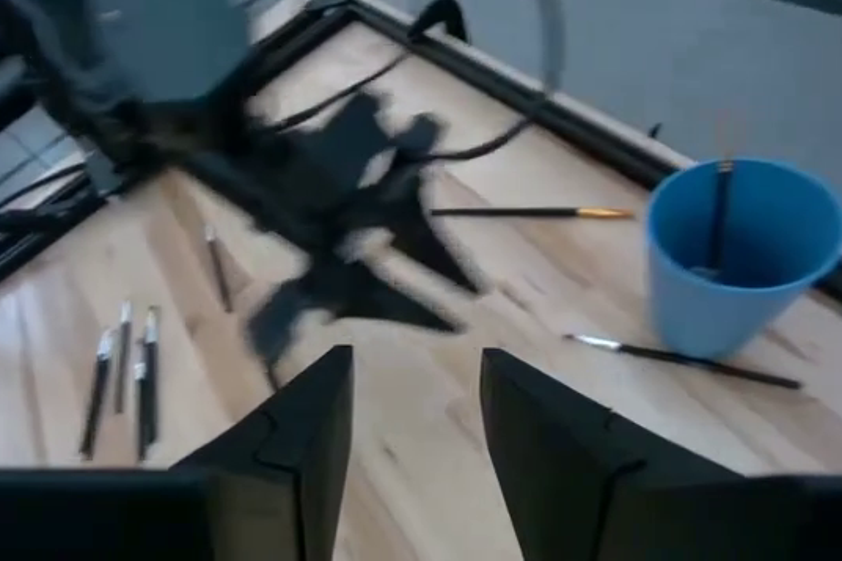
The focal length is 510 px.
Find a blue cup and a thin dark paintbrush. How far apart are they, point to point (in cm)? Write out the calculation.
Blue cup: at (712, 310), depth ≈ 27.2 cm
Thin dark paintbrush: at (649, 354), depth ≈ 35.6 cm
Offset across the image ≈ 3.8 cm
Depth offset = 35.6 − 27.2 = 8.4 cm
Straight-line distance = √(offset across the image² + depth offset²) = √(3.8² + 8.4²) = 9.2 cm
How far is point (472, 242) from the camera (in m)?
0.458
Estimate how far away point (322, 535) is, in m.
0.077
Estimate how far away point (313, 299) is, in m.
0.258
